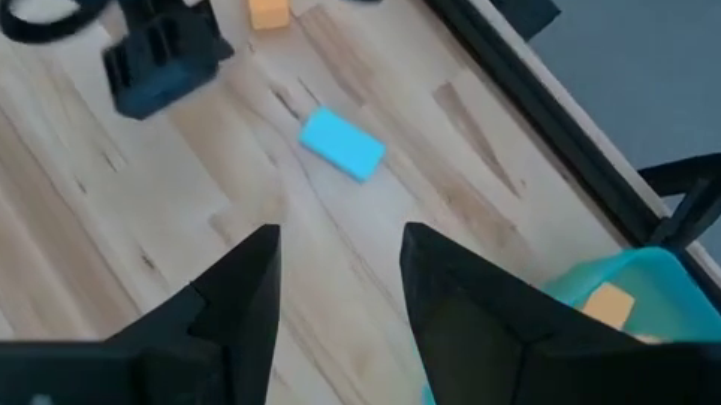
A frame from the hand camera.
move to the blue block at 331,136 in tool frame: right 0.6 inches, then down 2.1 inches, then forward 10.0 inches
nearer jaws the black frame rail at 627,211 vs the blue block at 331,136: blue block
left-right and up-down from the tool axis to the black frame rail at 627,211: right 9.5 inches, then down 4.2 inches
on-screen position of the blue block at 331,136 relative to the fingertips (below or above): above
